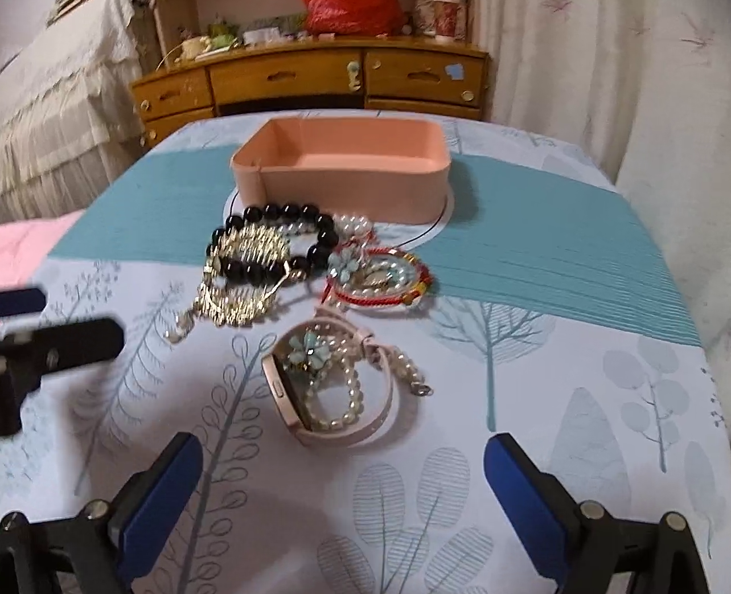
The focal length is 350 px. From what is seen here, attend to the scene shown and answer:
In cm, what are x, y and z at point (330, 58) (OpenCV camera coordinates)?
(-8.8, -70.5, 84.6)

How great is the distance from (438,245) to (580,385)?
0.140 meters

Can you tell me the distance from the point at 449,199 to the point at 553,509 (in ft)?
0.895

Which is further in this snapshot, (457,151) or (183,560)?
(457,151)

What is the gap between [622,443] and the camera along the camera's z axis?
5.70 inches

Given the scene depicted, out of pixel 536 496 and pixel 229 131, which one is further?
pixel 229 131

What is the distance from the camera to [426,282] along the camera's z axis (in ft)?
0.698

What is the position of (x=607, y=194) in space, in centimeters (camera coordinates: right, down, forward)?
(29.5, -13.3, 33.7)

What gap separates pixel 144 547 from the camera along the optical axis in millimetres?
54

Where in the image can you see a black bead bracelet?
(319,256)

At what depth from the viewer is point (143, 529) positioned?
56 mm

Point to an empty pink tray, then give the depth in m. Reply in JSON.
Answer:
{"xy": [342, 176], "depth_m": 0.244}

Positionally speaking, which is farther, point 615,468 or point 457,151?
point 457,151

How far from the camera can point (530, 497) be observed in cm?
7.4

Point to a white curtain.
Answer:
(627, 85)

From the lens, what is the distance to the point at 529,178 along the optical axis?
33.9 centimetres

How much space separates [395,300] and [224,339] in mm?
104

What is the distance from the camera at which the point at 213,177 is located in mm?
345

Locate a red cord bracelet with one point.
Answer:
(376, 279)

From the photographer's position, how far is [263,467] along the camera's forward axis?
144mm

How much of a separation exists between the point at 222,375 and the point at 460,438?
131 mm
